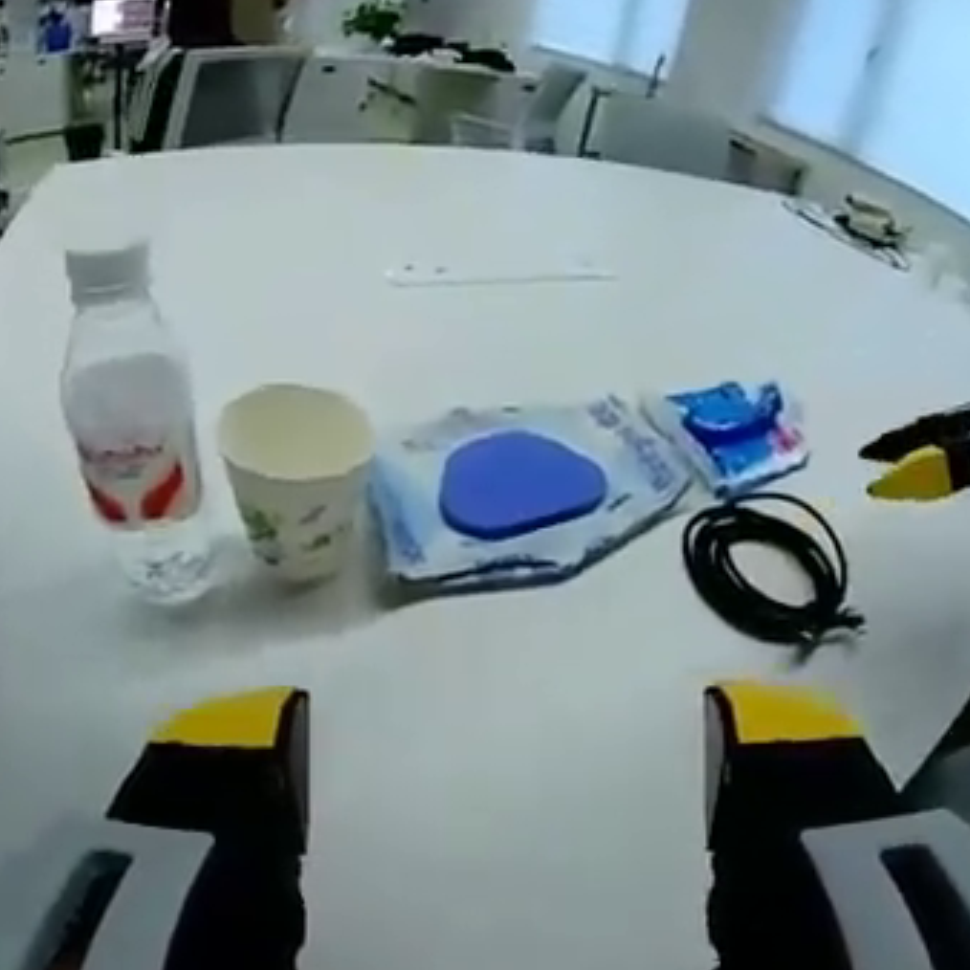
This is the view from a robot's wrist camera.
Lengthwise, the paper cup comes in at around 93 mm.
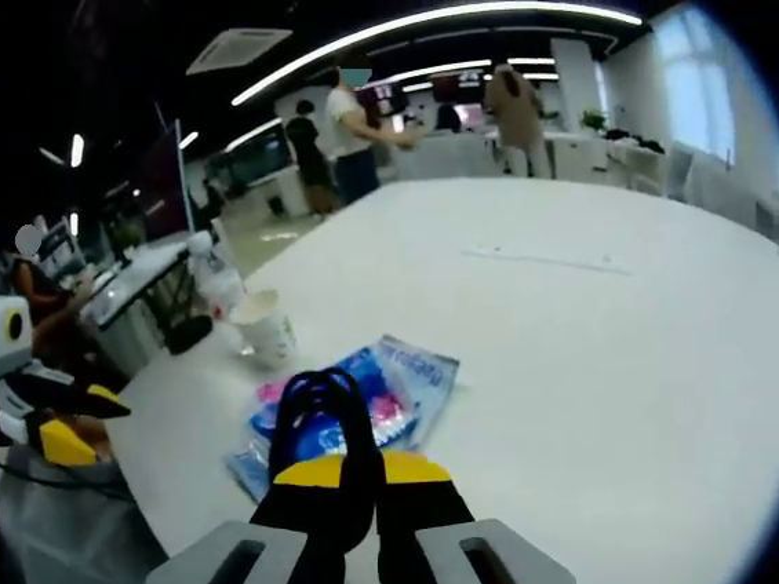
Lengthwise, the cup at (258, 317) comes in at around 95 mm.
